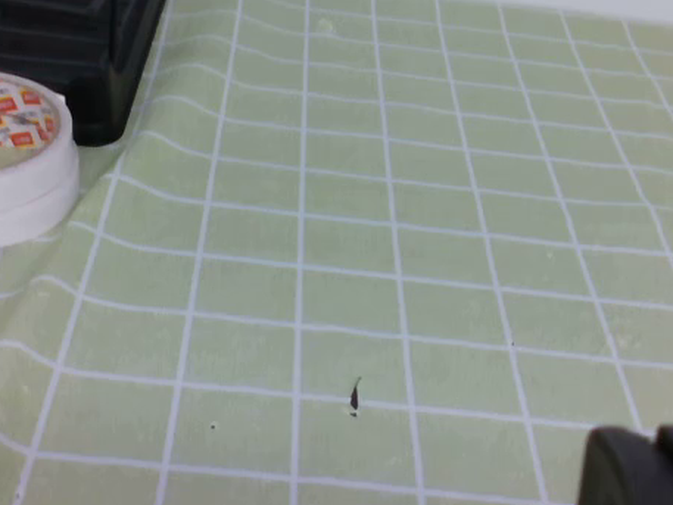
| depth reading for the surface at (320, 348) | 394 mm. |
| true distance the surface at (158, 308) to the surface at (517, 405) | 163 mm. |
| distance camera to the surface at (106, 203) | 433 mm. |
| depth at the surface at (184, 443) | 343 mm. |
| lens-to-surface at (158, 308) distance | 394 mm. |
| closer: the surface at (517, 405) or the surface at (234, 502) | The surface at (234, 502). |
